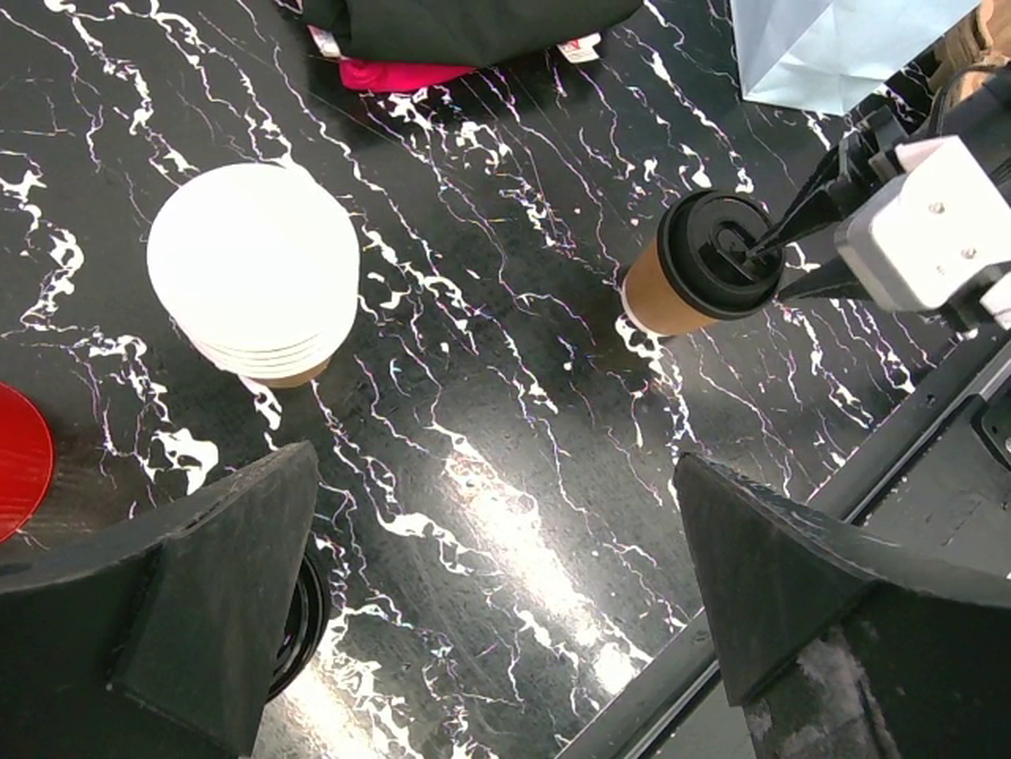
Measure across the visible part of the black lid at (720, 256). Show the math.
Actual size ≈ 8.5 cm
Opposite edges: (694, 193), (746, 315)
Size in pixels = √((746 − 694)² + (315 − 193)²) = 133 px
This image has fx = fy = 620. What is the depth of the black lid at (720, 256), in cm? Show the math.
Depth = focal length × actual size ÷ size in pixels = 620 × 8.5 ÷ 133 = 39.6 cm
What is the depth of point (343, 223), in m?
0.284
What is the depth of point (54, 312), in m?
0.372
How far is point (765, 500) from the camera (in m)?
0.107
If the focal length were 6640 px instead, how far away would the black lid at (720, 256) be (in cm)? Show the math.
Depth = focal length × actual size ÷ size in pixels = 6640 × 8.5 ÷ 133 = 424.4 cm
